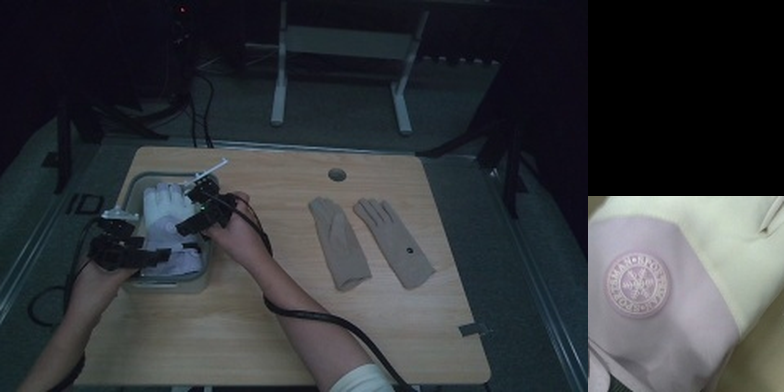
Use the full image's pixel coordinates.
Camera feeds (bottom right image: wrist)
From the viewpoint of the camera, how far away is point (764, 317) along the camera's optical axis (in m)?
0.205

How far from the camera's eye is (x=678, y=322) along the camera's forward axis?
0.146m

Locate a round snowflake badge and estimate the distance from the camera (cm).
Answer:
(637,283), 14.2 cm

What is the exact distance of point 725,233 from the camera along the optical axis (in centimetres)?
15.1

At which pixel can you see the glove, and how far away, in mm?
(672,252), 147 mm

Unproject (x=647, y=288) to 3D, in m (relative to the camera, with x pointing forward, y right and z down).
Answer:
(0.143, -0.017, -0.002)

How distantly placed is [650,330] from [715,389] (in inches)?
2.76

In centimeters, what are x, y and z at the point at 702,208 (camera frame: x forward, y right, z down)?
(15.4, 0.7, -4.0)

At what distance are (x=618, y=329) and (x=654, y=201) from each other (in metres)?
0.063

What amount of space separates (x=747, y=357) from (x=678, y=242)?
0.288 feet

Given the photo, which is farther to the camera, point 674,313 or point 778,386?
point 778,386

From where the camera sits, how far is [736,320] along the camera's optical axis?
14.0 centimetres

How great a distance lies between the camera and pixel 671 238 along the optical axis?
0.148 meters

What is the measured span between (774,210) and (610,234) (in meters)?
0.078

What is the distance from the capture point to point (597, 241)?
5.89 inches

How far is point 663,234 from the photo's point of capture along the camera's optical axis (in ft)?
0.486

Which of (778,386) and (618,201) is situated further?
(778,386)

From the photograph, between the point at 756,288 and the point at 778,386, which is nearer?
the point at 756,288

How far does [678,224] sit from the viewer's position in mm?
151
